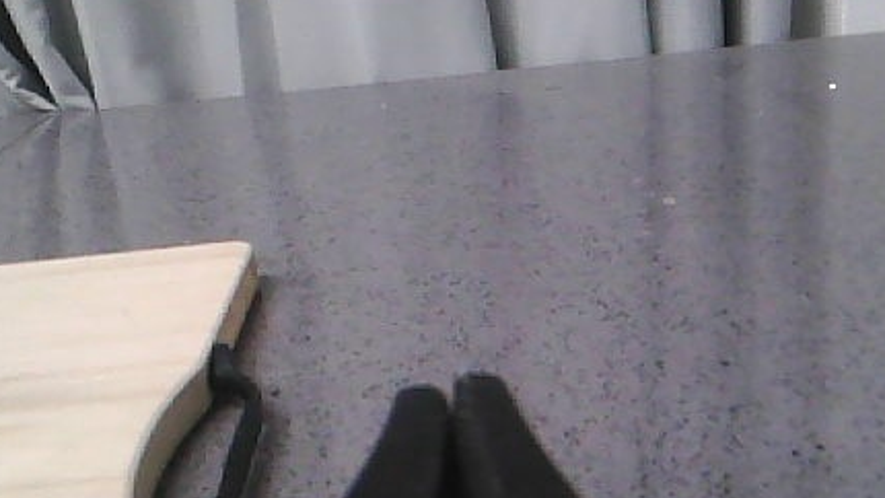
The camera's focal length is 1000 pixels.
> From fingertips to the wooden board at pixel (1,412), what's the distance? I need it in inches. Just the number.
9.3
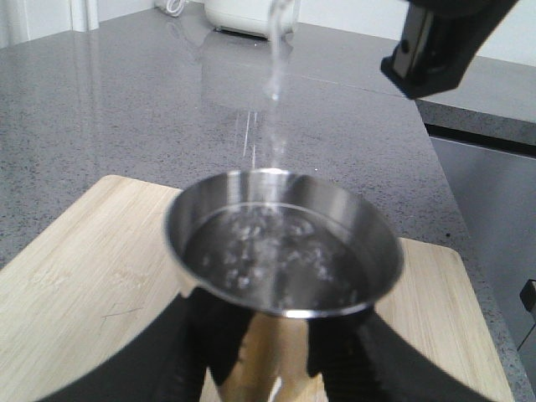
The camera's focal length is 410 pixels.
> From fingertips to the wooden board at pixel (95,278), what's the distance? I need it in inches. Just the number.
6.1
